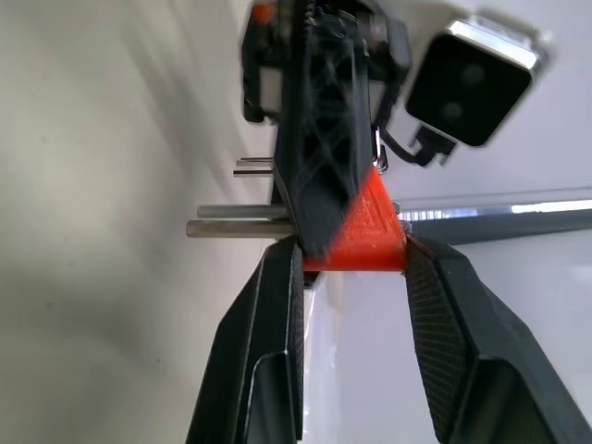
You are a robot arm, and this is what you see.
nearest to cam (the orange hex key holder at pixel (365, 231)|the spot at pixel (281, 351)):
the spot at pixel (281, 351)
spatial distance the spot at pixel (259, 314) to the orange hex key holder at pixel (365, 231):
41 mm
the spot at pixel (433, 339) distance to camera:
73 mm
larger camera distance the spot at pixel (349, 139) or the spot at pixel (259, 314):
the spot at pixel (349, 139)
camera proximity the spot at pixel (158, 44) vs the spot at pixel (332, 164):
the spot at pixel (332, 164)
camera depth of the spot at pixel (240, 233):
109 mm
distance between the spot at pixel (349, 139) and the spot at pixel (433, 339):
53 mm
